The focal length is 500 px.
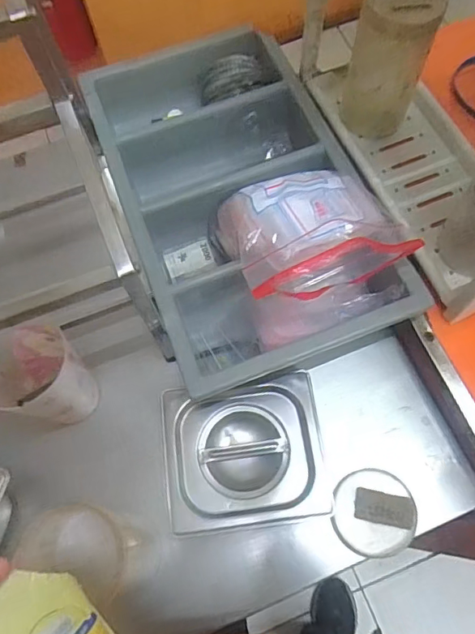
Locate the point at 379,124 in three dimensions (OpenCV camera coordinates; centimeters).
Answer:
(18.6, -25.2, 64.8)

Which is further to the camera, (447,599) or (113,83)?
(447,599)

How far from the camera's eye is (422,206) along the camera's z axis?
25.04 inches

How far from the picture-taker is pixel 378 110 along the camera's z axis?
630 mm

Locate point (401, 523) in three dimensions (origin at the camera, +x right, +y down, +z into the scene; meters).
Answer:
(0.175, 0.220, 0.529)

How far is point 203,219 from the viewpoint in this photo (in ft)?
2.323

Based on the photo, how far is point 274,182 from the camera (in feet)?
1.812

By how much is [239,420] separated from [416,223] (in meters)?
0.333

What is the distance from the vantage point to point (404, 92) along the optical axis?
0.611m

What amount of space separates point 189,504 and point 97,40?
1.426m

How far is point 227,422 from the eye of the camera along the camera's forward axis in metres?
0.581

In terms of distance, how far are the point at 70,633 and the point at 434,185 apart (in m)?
0.624

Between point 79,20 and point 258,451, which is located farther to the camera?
point 79,20

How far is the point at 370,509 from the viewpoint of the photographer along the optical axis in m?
0.532

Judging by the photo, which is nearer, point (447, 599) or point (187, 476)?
point (187, 476)

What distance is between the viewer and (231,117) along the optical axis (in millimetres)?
696

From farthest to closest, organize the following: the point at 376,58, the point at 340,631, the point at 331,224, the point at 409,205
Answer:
the point at 340,631 → the point at 409,205 → the point at 376,58 → the point at 331,224

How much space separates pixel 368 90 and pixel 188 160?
0.258 meters

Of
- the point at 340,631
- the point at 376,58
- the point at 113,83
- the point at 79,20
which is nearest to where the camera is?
the point at 376,58

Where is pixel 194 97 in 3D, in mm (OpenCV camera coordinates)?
(-65, -335, 758)

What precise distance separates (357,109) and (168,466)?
1.659ft

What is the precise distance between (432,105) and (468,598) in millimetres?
1191

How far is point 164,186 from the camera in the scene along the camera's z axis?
71.3 centimetres
